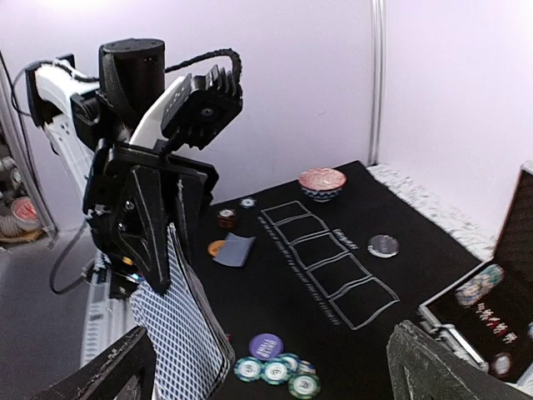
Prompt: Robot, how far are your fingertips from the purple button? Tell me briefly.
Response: Something like 330 millimetres.

